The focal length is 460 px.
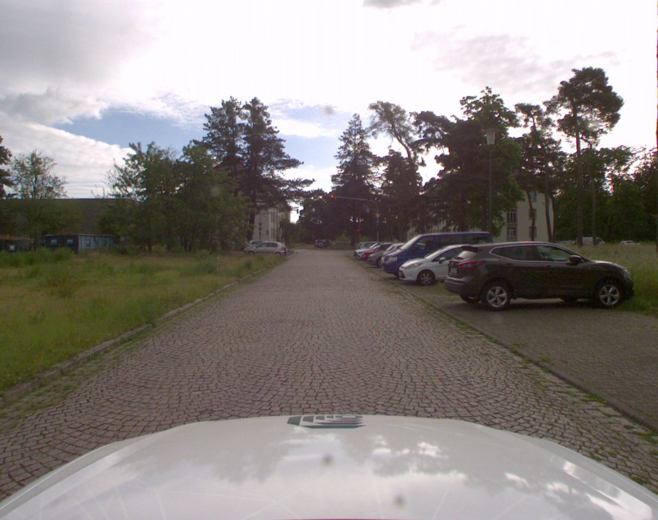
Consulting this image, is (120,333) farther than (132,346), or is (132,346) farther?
(120,333)

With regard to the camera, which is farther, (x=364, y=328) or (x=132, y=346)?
(x=364, y=328)

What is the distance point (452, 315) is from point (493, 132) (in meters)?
8.10

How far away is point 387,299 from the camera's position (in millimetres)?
12410

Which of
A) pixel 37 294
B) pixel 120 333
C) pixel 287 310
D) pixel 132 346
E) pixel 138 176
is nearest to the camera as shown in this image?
pixel 132 346

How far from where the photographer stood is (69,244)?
3355 centimetres

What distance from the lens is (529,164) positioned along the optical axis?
7450 centimetres

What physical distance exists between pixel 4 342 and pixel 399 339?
5950mm

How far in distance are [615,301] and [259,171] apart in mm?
57827

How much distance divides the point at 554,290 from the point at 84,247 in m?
33.8

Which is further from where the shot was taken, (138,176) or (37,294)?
(138,176)

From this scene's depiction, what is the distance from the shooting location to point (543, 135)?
212ft

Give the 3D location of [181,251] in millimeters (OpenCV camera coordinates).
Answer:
(-12828, -721, 39858)

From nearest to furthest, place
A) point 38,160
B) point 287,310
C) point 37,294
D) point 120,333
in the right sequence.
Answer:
1. point 120,333
2. point 287,310
3. point 37,294
4. point 38,160

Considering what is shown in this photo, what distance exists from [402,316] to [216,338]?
394 cm

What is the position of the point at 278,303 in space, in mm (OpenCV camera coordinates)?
(-1277, 1060, 11479)

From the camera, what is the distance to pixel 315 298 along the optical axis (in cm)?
1245

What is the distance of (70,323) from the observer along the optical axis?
799 cm

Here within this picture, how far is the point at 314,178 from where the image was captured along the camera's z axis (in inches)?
2526

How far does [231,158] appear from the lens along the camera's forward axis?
2415 inches

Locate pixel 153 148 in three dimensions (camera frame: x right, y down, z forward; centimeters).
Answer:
(-1504, -944, 3885)

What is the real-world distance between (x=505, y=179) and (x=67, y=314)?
4979 centimetres

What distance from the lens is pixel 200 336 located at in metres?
7.74
